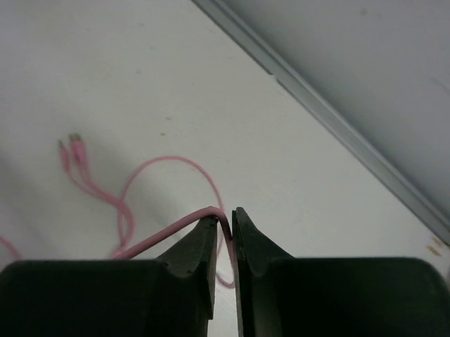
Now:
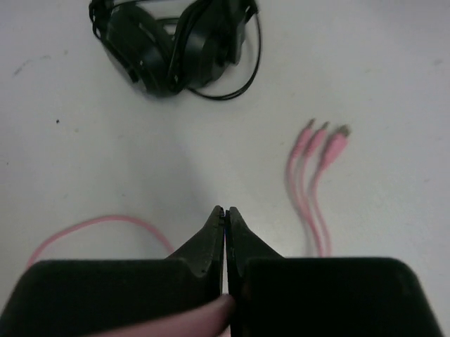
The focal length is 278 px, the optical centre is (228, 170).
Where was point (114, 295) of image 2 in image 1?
on the gripper
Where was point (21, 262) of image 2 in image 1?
out of view
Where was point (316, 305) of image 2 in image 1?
on the gripper
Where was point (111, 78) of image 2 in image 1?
out of view
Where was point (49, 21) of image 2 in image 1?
out of view
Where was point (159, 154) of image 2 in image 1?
out of view
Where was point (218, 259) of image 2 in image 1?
on the gripper
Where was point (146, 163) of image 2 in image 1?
out of view
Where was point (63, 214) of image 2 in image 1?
out of view
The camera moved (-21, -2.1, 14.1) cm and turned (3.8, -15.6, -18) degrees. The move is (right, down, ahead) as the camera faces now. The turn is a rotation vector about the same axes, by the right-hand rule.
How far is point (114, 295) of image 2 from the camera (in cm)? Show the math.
In image 1: it moves with the camera, so can't triangulate
Estimated depth: about 3.1 cm
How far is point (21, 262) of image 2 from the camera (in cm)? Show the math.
In image 1: out of view, so can't triangulate
Estimated depth: about 25.6 cm
